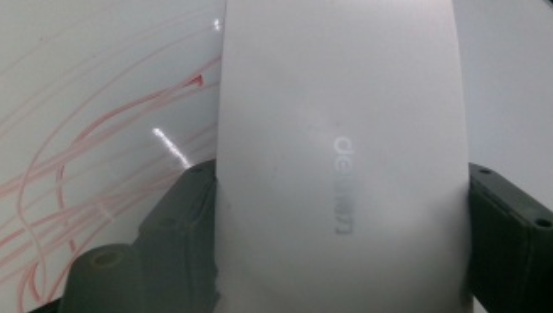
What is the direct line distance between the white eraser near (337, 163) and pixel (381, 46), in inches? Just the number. 1.3
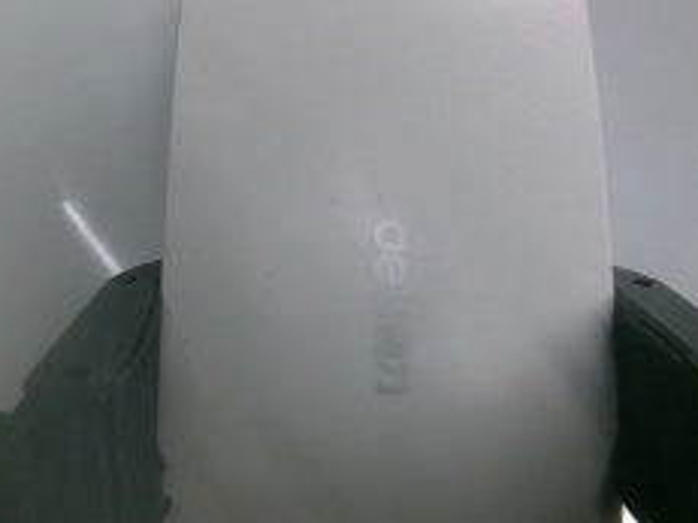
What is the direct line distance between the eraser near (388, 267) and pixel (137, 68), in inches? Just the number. 2.5
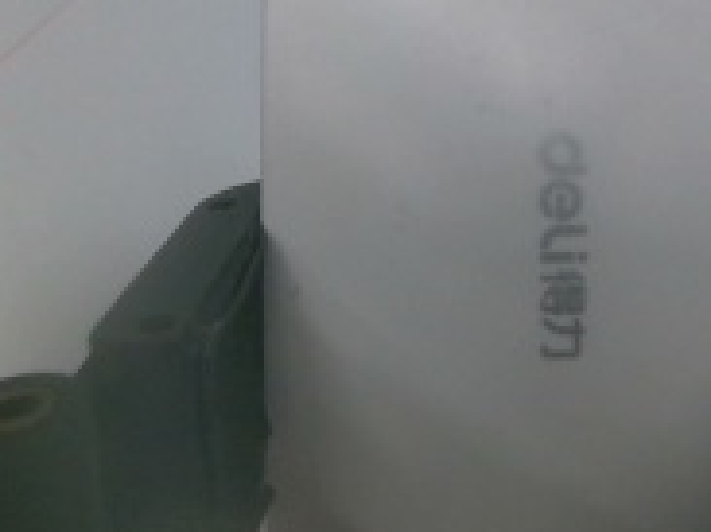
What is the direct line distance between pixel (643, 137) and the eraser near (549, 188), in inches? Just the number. 0.4
